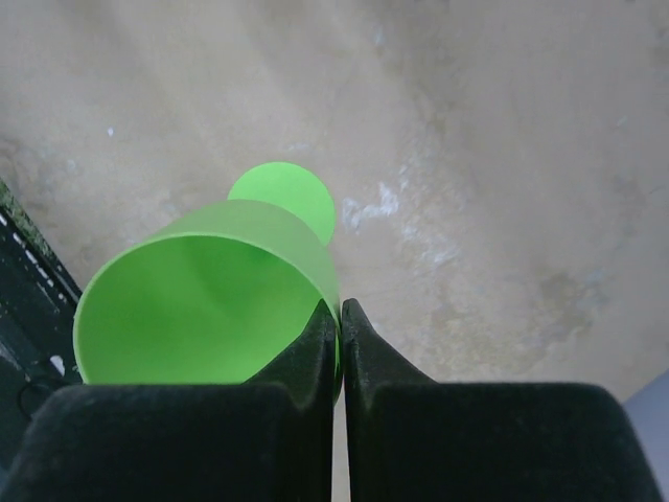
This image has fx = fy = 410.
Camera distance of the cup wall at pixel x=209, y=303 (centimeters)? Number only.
17.7

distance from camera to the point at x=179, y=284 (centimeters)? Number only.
16.6

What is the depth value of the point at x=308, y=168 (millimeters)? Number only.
390

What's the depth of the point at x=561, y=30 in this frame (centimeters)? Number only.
42.4

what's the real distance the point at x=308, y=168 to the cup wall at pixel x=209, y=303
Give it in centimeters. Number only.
23.8

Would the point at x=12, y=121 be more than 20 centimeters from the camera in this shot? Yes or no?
Yes.

